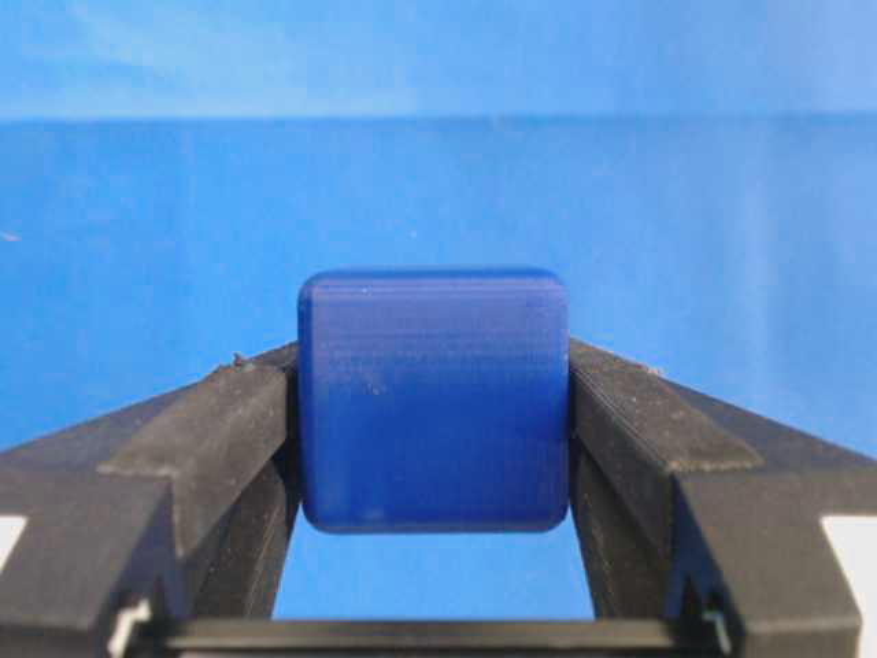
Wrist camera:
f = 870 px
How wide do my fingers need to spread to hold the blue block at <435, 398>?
4.1 cm
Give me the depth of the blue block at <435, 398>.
13.2 cm
